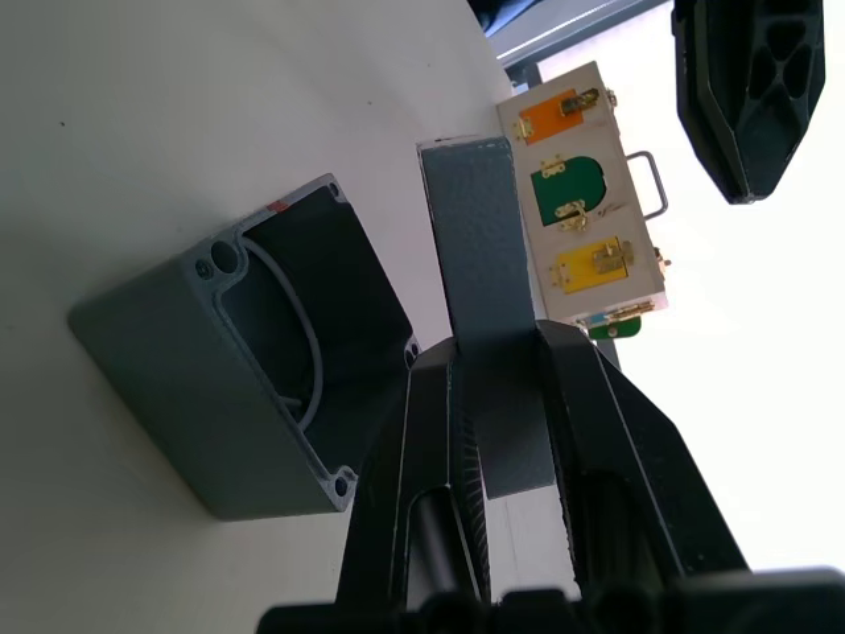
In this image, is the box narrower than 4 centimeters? No.
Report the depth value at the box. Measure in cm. About 10.8 centimeters.
